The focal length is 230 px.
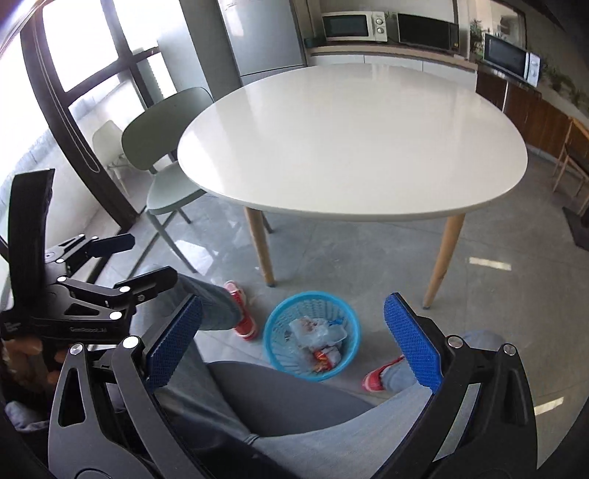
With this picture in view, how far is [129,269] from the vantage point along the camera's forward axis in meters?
1.226

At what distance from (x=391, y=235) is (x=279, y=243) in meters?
0.553

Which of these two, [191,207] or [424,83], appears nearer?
[424,83]

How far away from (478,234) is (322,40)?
1.625m

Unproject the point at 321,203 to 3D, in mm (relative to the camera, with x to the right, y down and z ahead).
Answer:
(26, -28, 210)

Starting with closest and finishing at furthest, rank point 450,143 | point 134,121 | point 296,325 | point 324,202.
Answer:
1. point 324,202
2. point 450,143
3. point 296,325
4. point 134,121

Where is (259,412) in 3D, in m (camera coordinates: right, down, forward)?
(-0.057, 0.308, 0.299)

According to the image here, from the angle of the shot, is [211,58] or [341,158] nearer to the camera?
[341,158]

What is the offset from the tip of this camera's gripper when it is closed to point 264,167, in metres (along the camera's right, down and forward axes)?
(-0.036, -0.118, 0.141)

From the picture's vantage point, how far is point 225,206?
1397mm

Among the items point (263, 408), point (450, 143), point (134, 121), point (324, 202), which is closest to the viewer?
point (324, 202)

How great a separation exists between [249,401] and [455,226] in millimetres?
584

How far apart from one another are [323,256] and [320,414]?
77.7 centimetres

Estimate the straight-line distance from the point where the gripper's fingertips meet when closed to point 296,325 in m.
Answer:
0.639

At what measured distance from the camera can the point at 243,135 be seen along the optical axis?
34.9cm

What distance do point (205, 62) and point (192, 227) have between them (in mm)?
1227

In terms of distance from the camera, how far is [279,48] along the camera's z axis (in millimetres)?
1146

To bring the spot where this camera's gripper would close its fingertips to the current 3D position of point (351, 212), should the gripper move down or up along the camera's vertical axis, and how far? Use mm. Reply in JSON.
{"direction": "up", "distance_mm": 55}

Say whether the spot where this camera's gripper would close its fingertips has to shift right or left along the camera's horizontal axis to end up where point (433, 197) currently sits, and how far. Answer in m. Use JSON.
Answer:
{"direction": "right", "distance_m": 0.135}

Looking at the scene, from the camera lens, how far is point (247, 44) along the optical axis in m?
1.149

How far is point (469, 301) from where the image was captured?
2.384ft

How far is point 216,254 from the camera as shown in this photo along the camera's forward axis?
116.6 centimetres

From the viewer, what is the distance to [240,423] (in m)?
0.251

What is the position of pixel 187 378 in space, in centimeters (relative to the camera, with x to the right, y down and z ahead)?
(-16.7, 23.1, 27.9)

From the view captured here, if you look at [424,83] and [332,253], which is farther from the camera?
[332,253]

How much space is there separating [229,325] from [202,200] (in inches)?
41.10

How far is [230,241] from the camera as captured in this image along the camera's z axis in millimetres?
1206
